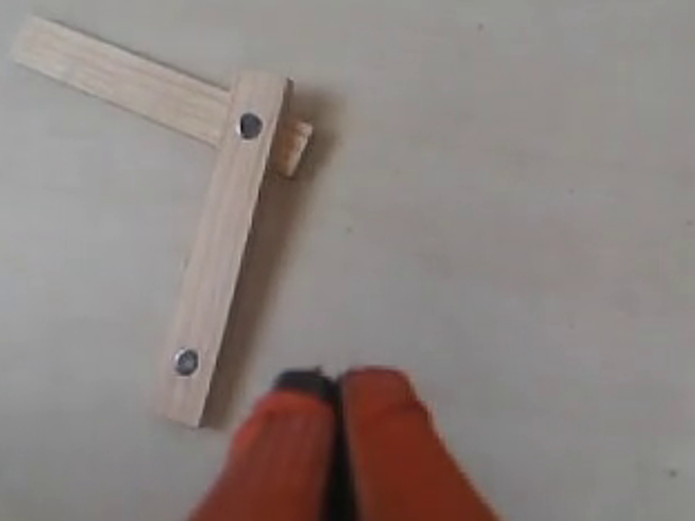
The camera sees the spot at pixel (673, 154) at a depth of 0.329 meters.
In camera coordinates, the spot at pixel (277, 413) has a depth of 0.106 meters.
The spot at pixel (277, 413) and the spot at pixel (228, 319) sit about 0.240 meters from each other.
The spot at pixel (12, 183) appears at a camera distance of 0.370 meters.
